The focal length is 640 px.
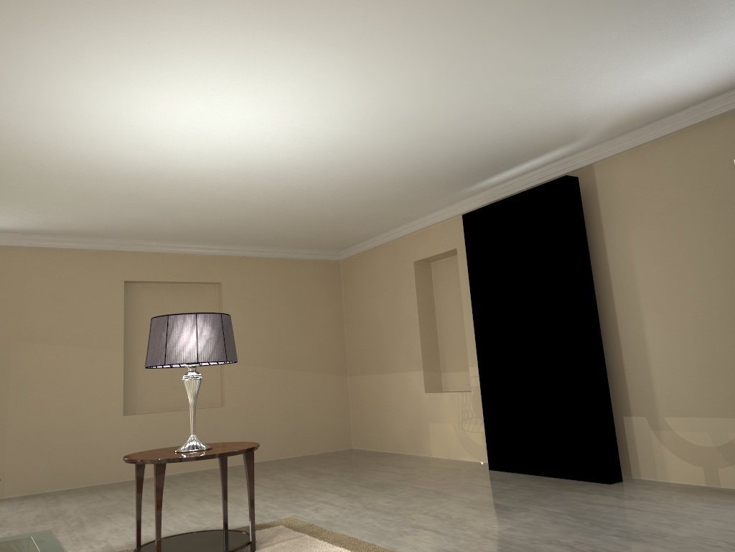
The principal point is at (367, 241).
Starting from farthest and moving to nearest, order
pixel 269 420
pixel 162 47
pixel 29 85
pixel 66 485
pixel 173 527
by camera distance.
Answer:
pixel 269 420 → pixel 66 485 → pixel 173 527 → pixel 29 85 → pixel 162 47

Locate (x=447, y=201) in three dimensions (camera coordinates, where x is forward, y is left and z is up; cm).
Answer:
(598, -75, 38)

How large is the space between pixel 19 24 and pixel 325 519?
120 inches

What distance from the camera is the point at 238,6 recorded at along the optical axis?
2.67 m

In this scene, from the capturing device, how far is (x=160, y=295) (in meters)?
6.79

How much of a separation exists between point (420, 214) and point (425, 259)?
0.47 meters

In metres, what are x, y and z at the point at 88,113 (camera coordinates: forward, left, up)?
(3.59, 1.57, 0.72)

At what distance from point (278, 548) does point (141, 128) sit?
248 centimetres

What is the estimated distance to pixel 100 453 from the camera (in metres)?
6.04

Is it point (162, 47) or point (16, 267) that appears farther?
point (16, 267)

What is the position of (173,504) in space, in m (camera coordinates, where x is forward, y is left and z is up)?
(4.67, 1.43, -1.92)

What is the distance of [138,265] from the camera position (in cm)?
659

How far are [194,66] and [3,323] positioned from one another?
4007 mm

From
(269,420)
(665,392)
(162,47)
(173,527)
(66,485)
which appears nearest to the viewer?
(162,47)

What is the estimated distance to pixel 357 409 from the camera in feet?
24.3

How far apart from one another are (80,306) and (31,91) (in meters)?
3.42

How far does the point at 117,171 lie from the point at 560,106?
10.1 feet

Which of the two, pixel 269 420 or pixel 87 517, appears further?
pixel 269 420

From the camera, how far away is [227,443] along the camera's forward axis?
3522 millimetres

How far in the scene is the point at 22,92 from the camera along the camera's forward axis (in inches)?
129

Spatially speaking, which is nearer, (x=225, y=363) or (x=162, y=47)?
(x=162, y=47)

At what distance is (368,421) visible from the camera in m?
7.20

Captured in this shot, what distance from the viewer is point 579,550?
9.17 feet
